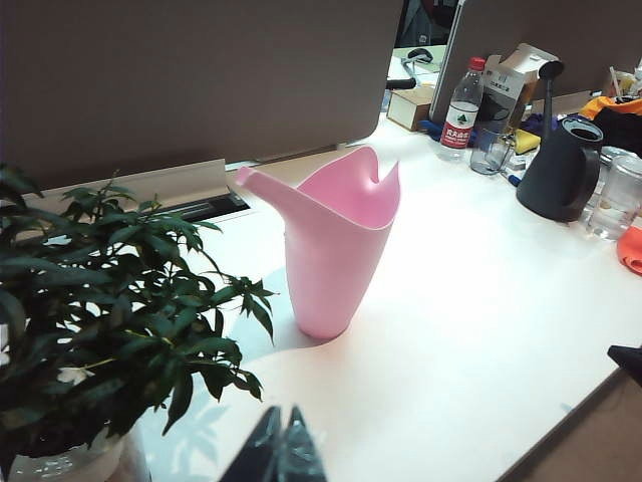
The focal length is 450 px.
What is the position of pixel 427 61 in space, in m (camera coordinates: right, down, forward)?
(0.362, -0.665, 1.687)

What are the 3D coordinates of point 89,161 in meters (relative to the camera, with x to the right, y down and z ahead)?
(-0.387, -0.131, 0.739)

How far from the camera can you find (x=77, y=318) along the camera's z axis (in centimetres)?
23.7

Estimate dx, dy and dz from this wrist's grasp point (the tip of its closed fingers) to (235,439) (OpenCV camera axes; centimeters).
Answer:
(-8.9, 16.7, 38.2)

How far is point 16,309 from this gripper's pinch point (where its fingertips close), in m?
0.148

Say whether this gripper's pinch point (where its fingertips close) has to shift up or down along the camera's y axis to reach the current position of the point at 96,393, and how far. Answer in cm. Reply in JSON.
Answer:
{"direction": "down", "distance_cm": 2.5}

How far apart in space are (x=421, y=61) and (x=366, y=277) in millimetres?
1394

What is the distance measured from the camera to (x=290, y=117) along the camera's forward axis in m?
0.943

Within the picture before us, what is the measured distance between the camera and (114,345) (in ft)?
0.707

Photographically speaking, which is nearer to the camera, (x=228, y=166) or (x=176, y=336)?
(x=176, y=336)

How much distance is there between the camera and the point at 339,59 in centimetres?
92.8

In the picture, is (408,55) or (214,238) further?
(408,55)

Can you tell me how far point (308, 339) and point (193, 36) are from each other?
0.504 metres

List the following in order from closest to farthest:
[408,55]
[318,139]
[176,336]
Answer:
[176,336] → [318,139] → [408,55]

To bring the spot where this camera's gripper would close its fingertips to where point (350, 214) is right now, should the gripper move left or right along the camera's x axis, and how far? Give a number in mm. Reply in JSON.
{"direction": "right", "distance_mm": 37}

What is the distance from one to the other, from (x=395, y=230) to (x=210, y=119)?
39.5 cm

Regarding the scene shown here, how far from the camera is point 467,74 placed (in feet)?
3.560

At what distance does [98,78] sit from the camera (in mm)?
674

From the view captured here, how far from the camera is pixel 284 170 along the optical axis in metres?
0.980

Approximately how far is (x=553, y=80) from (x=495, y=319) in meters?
0.739

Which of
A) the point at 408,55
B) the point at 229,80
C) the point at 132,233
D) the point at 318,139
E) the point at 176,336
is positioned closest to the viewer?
the point at 176,336

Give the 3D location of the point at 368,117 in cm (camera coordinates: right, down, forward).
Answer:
(9.4, -29.8, 109.3)

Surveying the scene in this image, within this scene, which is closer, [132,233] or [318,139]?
[132,233]

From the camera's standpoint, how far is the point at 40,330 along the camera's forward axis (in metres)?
0.202

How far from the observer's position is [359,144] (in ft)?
3.750

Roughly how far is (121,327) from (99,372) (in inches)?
1.00

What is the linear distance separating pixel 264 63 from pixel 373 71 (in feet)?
0.941
